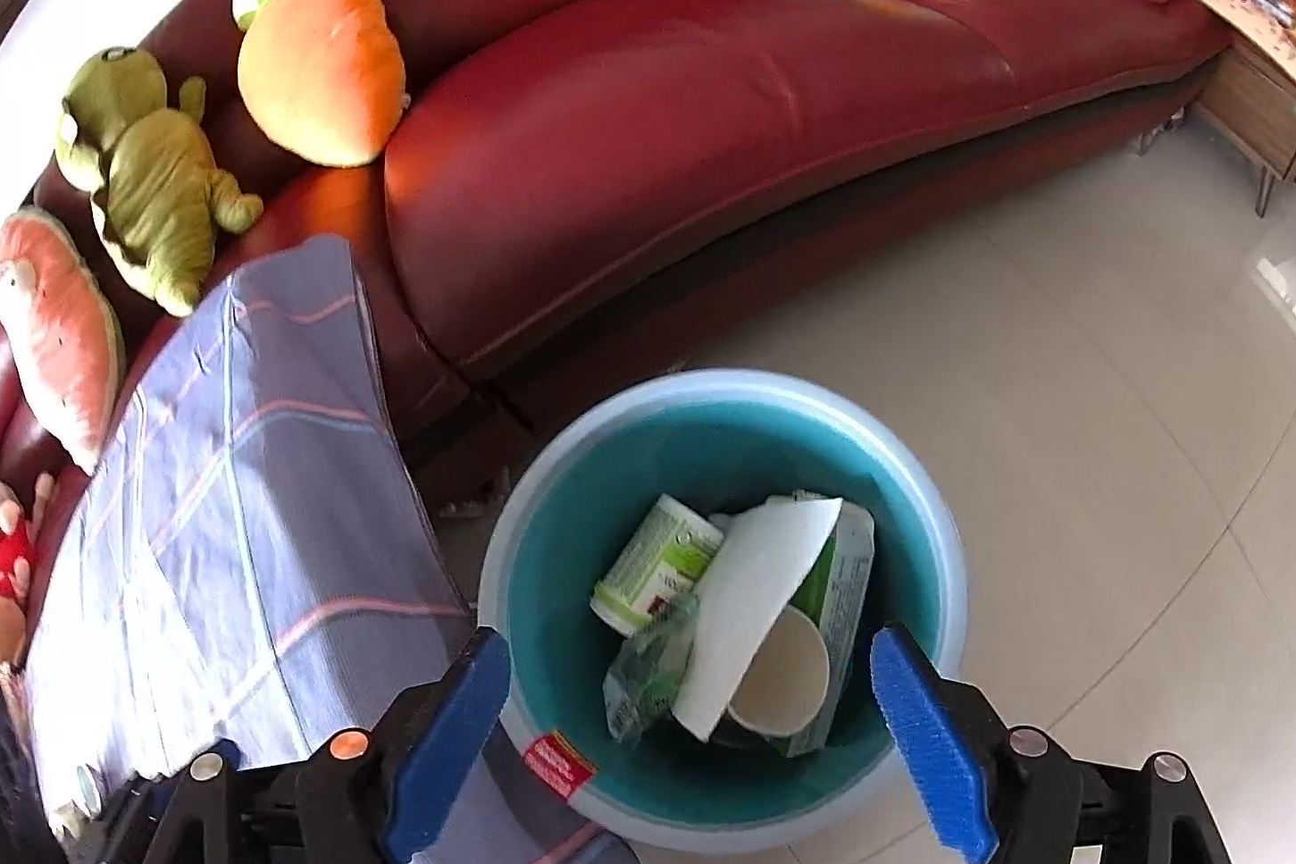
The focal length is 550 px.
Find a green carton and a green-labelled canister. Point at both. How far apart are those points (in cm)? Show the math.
Green carton: at (843, 593), depth ≈ 30.5 cm
Green-labelled canister: at (659, 562), depth ≈ 33.9 cm
Difference across the image ≈ 10.8 cm
Depth difference = 33.9 − 30.5 = 3.4 cm
Straight-line distance = √(difference across the image² + depth difference²) = √(10.8² + 3.4²) = 11.3 cm
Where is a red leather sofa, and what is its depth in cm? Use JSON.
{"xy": [745, 112], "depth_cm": 40.9}
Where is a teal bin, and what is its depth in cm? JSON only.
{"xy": [944, 556], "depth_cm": 22.8}
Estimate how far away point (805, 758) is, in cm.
31.3
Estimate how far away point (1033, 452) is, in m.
0.657
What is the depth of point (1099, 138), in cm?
61.8
